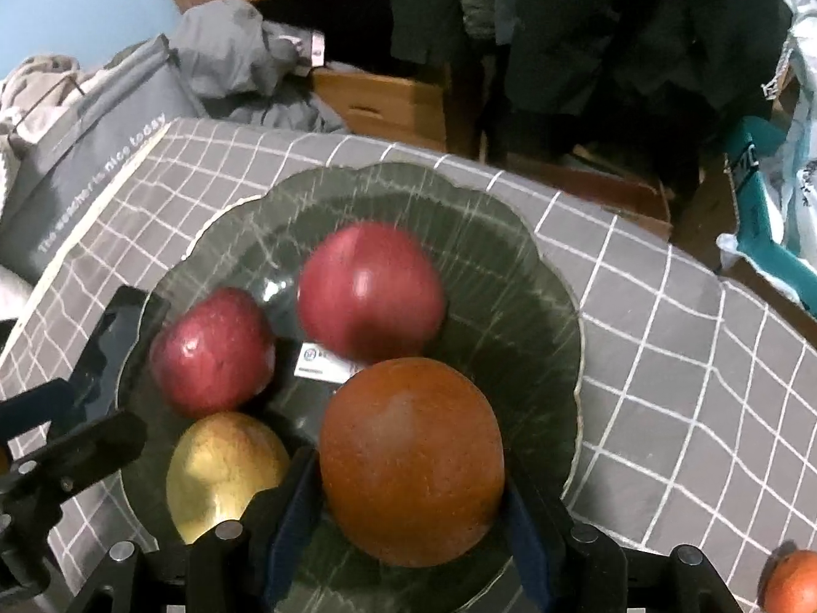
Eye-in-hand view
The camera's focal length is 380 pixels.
A grasp on the fruit @ <410, 436> requires a jaw opening of about 4.8 centimetres.
From the look of it, the plate @ <512, 333> is 19.0 centimetres from the camera.
The z-distance from the camera to the fruit @ <410, 436> is 8.8 centimetres.
